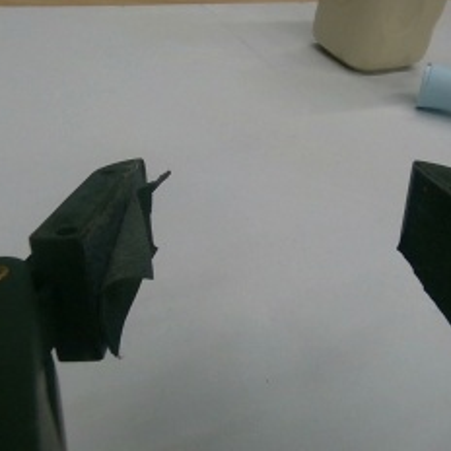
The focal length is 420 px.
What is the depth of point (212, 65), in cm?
32.6
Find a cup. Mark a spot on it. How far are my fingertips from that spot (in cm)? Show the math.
Where the fingertips would meet: pixel (275, 199), depth ≈ 10.8 cm
Cup: pixel (376, 20), depth ≈ 31.2 cm
Forward = object depth - fingertip depth = 31.2 - 10.8 = 20.4 cm
Right of the fingertips ≈ 8.4 cm
Down from the fingertips ≈ -14.2 cm
Straight-line distance = sqrt(forward^2 + right^2 + down^2) = sqrt(20.4^2 + 8.4^2 + (-14.2)^2) = 26.2 cm
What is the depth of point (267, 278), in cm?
17.6
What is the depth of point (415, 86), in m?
0.34
